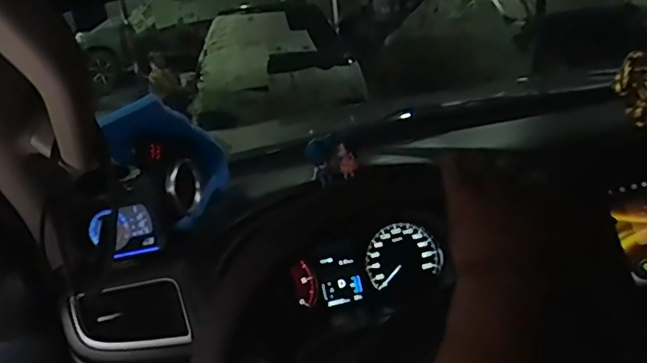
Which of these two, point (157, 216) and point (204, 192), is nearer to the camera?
point (157, 216)

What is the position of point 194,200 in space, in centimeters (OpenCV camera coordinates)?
(-16.2, 2.4, 68.3)

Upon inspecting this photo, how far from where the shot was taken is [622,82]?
649 mm

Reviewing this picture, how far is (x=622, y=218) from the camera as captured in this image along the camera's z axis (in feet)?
2.048

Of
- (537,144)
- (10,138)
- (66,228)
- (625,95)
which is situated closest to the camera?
(10,138)

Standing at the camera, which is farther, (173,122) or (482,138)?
(482,138)

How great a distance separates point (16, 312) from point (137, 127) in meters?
0.228

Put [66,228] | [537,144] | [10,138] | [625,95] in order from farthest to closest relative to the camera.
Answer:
1. [537,144]
2. [625,95]
3. [66,228]
4. [10,138]

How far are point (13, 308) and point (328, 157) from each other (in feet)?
1.155

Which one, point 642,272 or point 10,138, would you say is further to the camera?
point 642,272

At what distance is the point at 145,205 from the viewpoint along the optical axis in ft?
2.045

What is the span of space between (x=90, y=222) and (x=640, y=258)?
604 mm

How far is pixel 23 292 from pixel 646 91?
702mm

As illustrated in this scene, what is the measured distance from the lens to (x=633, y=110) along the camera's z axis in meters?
0.673

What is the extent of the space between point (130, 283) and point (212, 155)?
0.675 ft

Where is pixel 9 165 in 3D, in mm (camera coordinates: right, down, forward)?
(-244, -12, 419)

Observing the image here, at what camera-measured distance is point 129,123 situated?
598 millimetres

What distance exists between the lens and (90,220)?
609 millimetres

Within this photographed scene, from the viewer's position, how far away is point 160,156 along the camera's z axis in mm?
633

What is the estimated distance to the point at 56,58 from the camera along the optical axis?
264 millimetres

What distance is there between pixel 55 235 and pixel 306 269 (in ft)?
0.968

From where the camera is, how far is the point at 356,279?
0.707 metres

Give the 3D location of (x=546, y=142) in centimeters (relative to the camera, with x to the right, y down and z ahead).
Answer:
(33.2, -5.7, 85.7)
